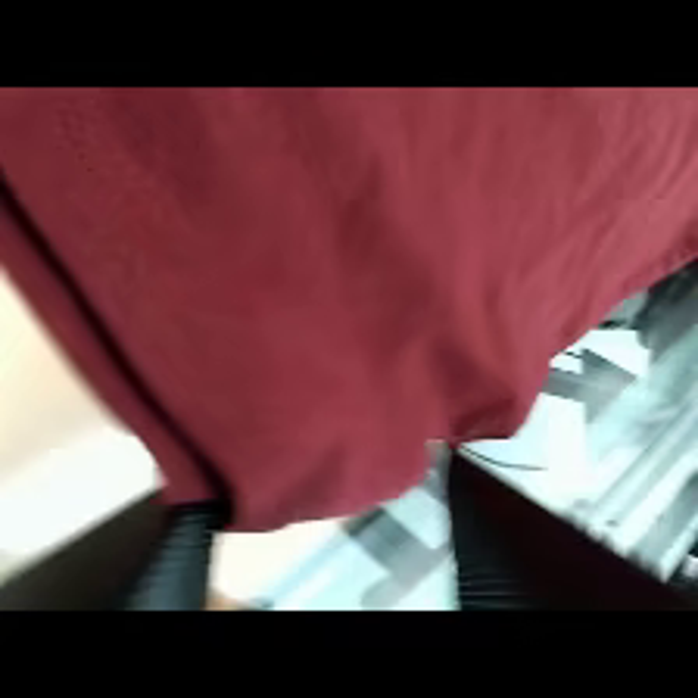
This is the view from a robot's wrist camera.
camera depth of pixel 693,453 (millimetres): 504
